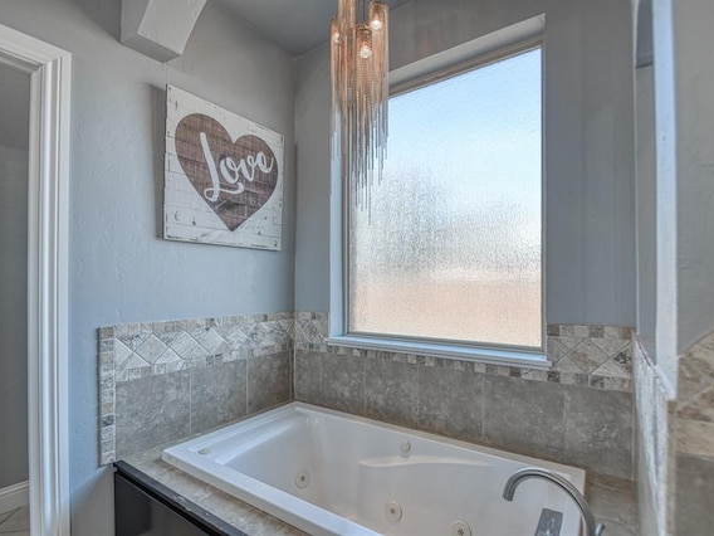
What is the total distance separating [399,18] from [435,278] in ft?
4.80

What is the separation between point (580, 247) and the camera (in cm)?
156

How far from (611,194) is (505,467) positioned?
1.20m

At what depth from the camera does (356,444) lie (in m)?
1.98

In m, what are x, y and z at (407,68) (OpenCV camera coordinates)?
(0.29, -1.12, 2.09)

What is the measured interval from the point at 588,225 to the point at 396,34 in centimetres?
146

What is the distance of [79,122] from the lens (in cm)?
155

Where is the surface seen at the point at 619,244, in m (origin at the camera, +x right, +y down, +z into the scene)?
(1.04, -0.09, 1.48)

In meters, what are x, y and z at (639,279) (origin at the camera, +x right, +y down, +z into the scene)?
(1.02, 0.04, 1.35)

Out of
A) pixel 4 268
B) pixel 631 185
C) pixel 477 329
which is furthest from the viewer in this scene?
pixel 4 268

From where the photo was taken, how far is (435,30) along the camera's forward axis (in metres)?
1.96

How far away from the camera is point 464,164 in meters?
2.00

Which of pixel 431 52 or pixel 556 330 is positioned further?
pixel 431 52

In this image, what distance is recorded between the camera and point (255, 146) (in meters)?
2.22

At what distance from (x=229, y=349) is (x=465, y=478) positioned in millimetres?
1355

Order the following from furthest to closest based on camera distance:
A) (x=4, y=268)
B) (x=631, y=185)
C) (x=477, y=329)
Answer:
(x=4, y=268)
(x=477, y=329)
(x=631, y=185)

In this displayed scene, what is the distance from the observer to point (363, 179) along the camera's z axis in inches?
63.0

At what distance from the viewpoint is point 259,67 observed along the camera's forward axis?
2291 mm

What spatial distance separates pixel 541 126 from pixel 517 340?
1018 mm

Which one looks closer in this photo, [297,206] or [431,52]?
[431,52]

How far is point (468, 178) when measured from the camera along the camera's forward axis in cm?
199

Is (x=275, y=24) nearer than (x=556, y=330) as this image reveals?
No

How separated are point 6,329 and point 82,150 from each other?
155cm
